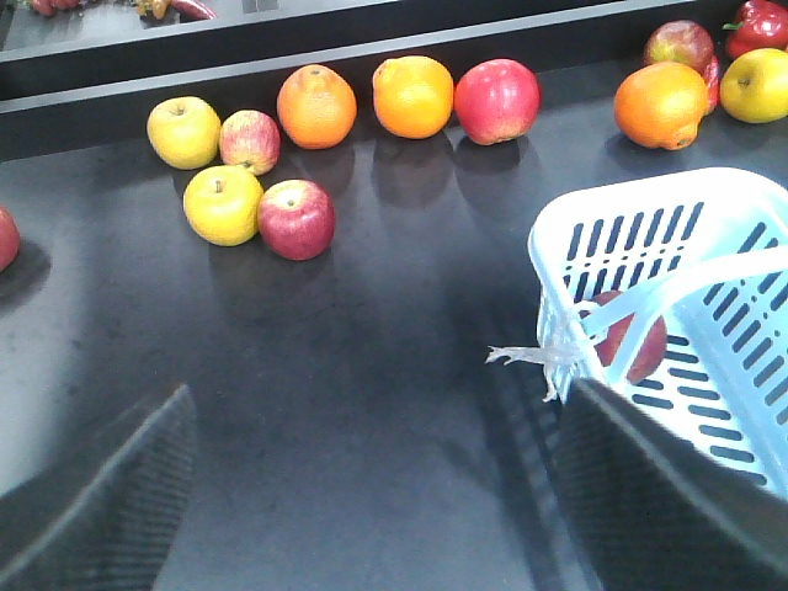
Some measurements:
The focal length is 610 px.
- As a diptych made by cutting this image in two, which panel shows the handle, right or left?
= right
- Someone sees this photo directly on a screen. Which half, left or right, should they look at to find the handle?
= right
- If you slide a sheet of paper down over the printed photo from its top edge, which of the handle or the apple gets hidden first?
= the apple
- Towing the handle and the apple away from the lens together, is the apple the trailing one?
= no
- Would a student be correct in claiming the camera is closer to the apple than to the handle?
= no
